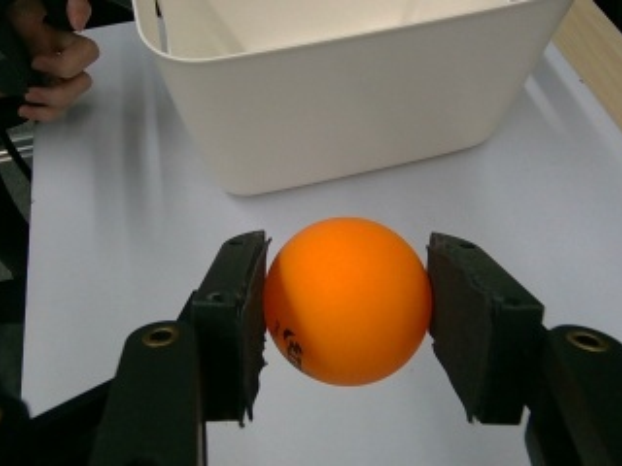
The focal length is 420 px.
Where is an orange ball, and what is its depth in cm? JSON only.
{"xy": [346, 280], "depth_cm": 7.3}
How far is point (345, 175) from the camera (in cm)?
34.2
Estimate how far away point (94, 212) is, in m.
0.346
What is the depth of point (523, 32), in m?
0.244
